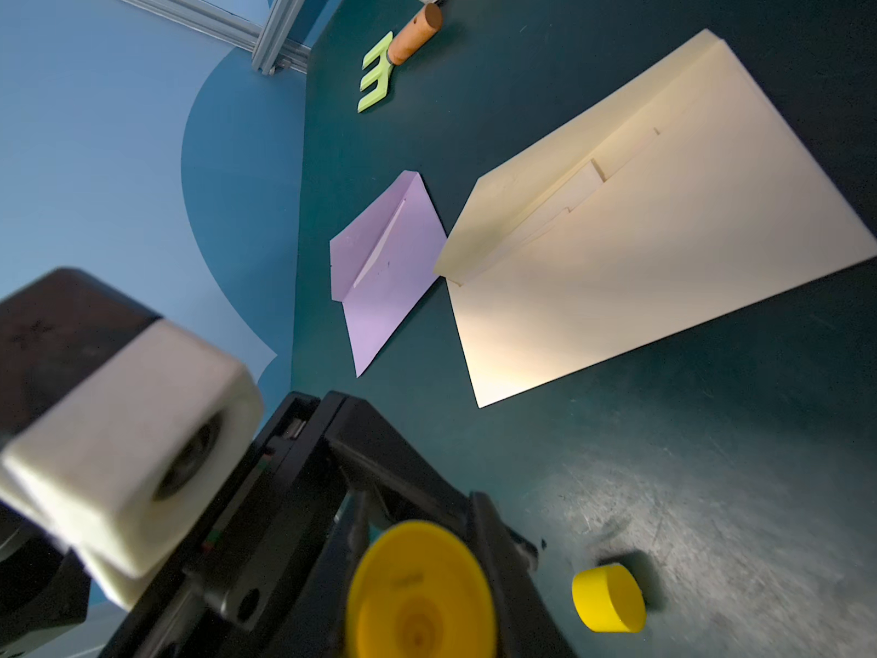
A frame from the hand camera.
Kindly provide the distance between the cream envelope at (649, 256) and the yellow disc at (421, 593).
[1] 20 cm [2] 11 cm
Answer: [1] 20 cm
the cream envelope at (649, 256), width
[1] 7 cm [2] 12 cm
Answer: [2] 12 cm
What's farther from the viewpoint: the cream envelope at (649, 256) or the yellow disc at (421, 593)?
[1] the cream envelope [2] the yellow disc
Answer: [1] the cream envelope
